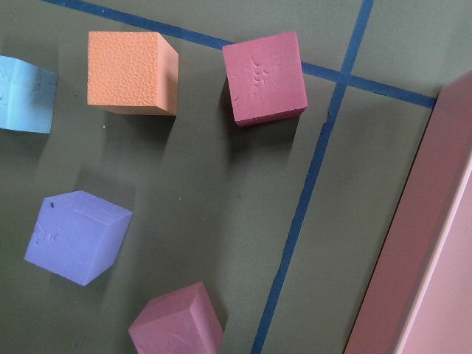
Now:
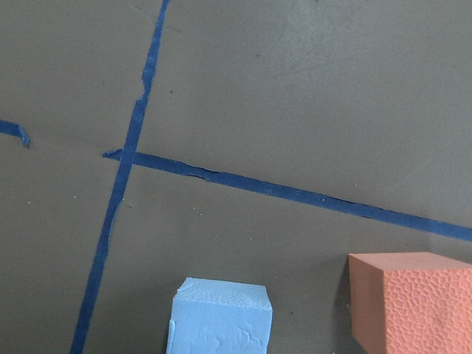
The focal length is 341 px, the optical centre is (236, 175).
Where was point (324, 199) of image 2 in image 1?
[104, 10]
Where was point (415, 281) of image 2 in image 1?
[109, 39]
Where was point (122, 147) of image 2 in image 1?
out of view
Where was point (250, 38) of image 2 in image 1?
out of view
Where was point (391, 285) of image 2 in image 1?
[93, 42]
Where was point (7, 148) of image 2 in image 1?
out of view
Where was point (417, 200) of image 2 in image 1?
[174, 13]
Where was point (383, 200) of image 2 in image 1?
[148, 13]
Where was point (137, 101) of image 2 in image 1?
out of view
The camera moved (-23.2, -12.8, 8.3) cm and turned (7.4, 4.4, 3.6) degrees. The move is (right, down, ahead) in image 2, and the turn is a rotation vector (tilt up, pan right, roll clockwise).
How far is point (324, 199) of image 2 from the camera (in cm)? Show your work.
Match in image 1: (104, 10)
Lens distortion: small
Corrected for the turn = (104, 10) rotated by (-7.4, -4.4, -3.6) degrees = (72, 66)
Disparity in x = 72 - 324 = -252 px
Pixels from centre = 72 - 236 = -164 px
Depth = (focal length · move right - pixels from centre · move ahead) / disparity = (341 · (-23.2) - (-164) · 8.3) / (-252) = (-7911.2 - (-1361.2)) / (-252) = -6550 / (-252) = 26.0 cm
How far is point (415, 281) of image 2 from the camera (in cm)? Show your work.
Match in image 1: (109, 39)
Lens distortion: small
Corrected for the turn = (109, 39) rotated by (-7.4, -4.4, -3.6) degrees = (77, 93)
Disparity in x = 77 - 415 = -338 px
Pixels from centre = 77 - 236 = -159 px
Depth = (focal length · move right - pixels from centre · move ahead) / disparity = (341 · (-23.2) - (-159) · 8.3) / (-338) = (-7911.2 - (-1319.7)) / (-338) = -6591.5 / (-338) = 19.5 cm
